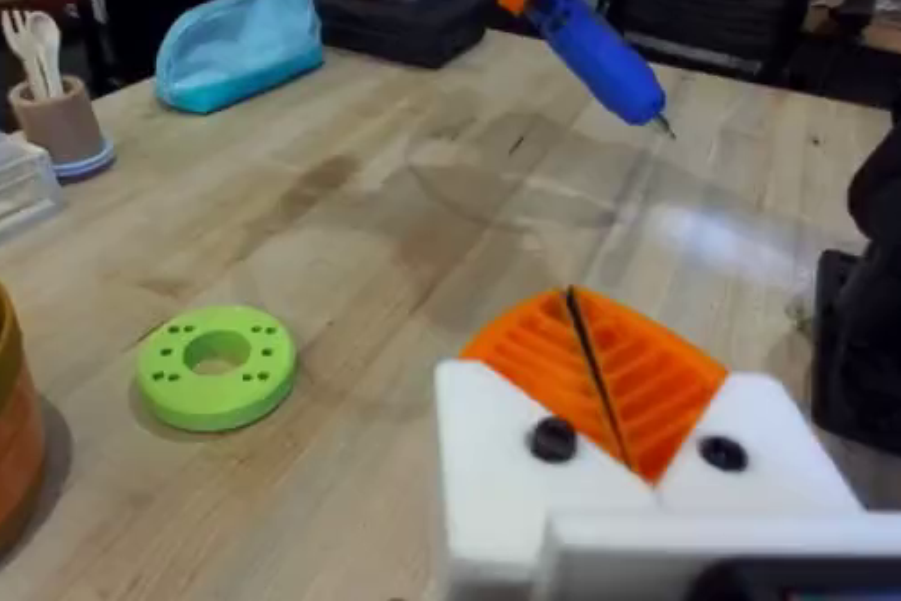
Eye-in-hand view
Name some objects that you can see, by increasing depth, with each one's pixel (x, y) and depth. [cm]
green ring: [265, 351], 38.3 cm
brown cup: [67, 126], 53.7 cm

